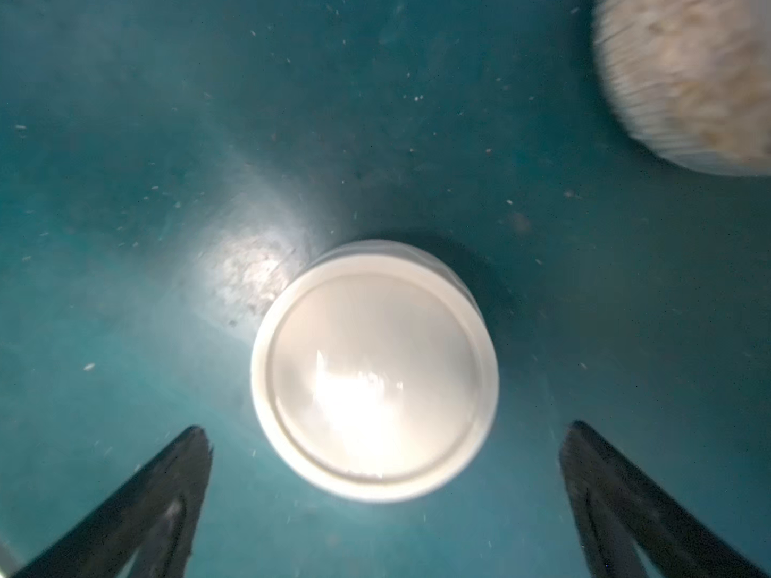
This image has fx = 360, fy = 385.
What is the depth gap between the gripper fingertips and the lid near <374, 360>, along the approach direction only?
0.023 m.
